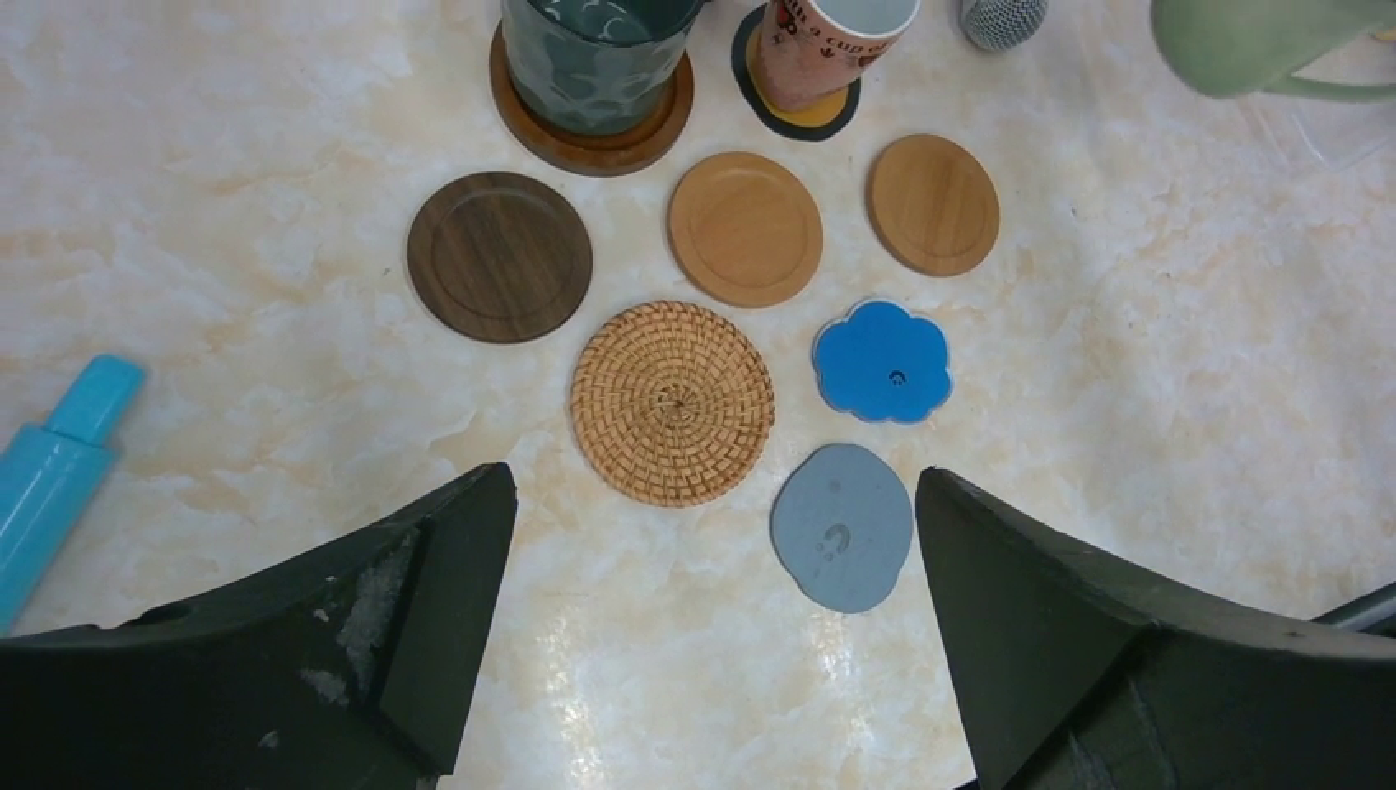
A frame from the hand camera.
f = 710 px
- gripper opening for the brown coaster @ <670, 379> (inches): 4.1
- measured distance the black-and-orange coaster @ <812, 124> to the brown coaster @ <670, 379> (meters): 0.181
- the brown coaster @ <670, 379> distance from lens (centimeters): 37.2
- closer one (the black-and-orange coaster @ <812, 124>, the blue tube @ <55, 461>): blue tube
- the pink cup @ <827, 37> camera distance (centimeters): 33.7
